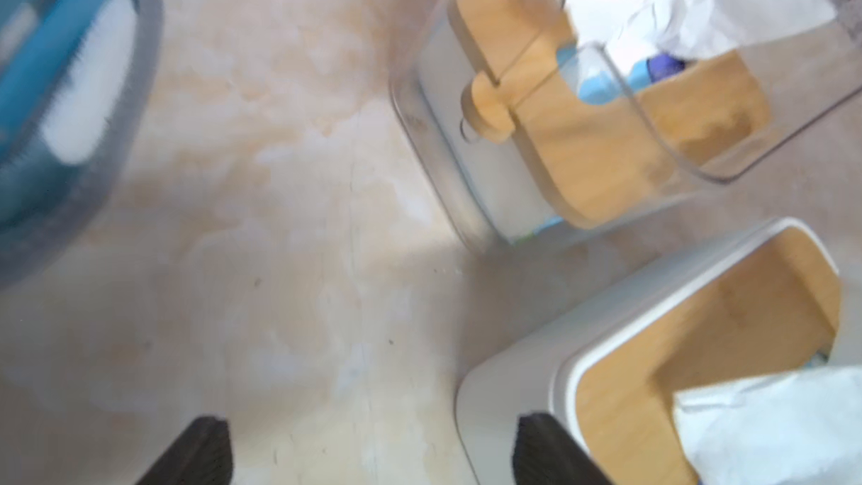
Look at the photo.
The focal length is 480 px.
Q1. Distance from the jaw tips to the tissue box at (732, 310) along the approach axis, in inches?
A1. 3.2

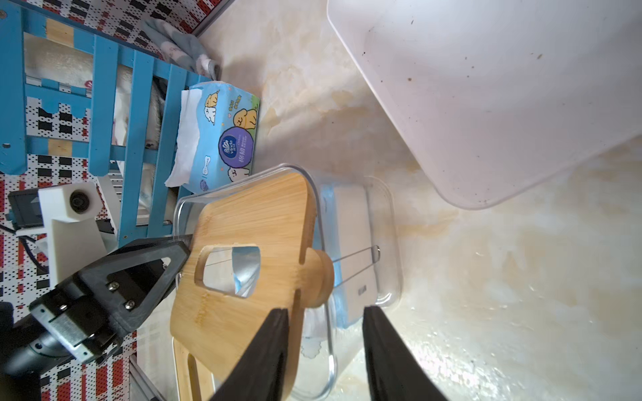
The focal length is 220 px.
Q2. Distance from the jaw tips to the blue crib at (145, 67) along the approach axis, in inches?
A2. 11.2

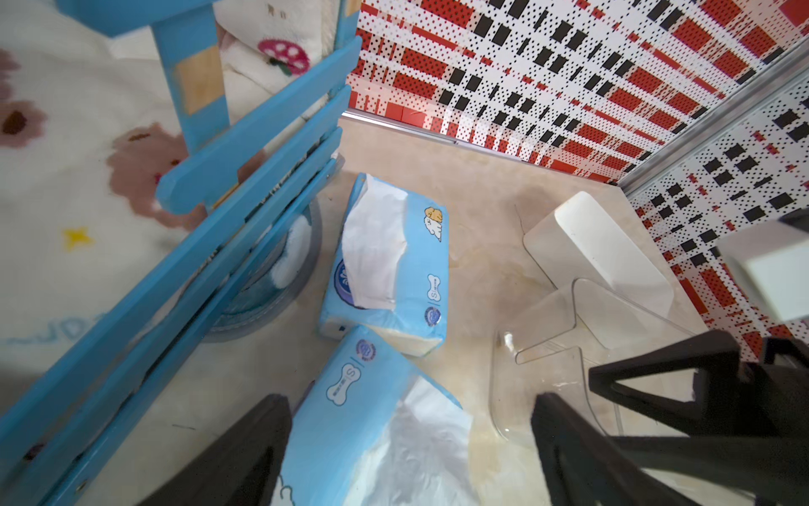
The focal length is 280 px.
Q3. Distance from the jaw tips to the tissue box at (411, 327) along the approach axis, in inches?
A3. 4.1

